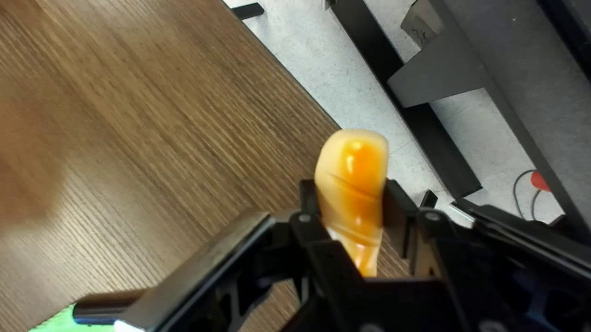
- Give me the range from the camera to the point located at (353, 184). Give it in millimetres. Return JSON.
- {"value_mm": 160}
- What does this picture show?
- A black gripper holds a small, glossy cream-and-orange object above a brown wood-grain surface.
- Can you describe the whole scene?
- A black gripper reaches up from the bottom of the view with a shiny cream-and-orange item between its jaws. Below it is a brown wood-grain surface, with a bit of bright green at the lower left. Beyond the edge of that surface are a pale speckled floor and dark frame-like furniture parts.
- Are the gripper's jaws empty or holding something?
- Holding something
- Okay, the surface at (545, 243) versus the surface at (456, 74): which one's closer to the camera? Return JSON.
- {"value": "surface at (545, 243)"}
